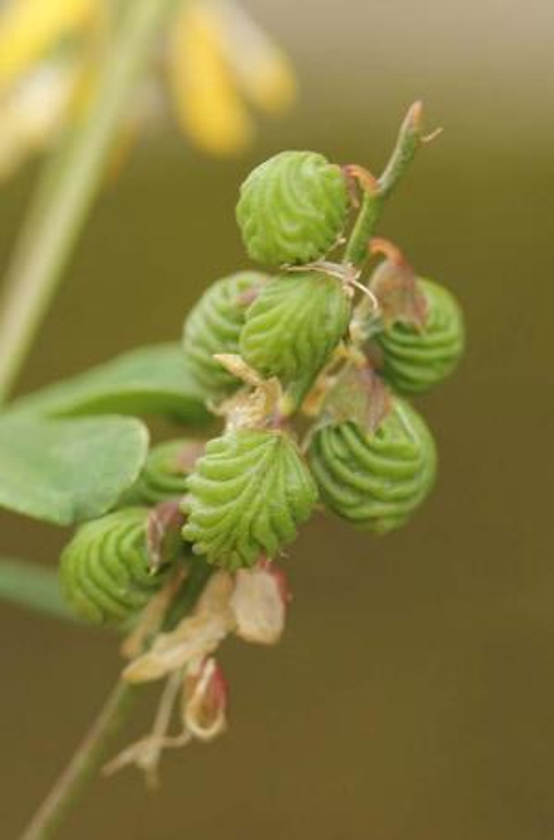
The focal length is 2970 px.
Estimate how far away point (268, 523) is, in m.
0.06
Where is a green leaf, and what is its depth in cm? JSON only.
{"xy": [126, 388], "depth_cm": 8.0}
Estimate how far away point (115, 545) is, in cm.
6.7
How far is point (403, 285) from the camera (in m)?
0.07
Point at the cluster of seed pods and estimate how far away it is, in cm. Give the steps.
Pixel: (261, 407)
Edge pixels: (133, 678), (366, 180)
Span in pixels = √((366 - 133)² + (678 - 180)²) = 550 px
Physical span ≈ 1.2 cm
Distance = focal length · physical span / span in pixels = 2970 · 1.2 / 550 = 6.5 cm
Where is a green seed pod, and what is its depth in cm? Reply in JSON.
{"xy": [246, 497], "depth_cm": 6.2}
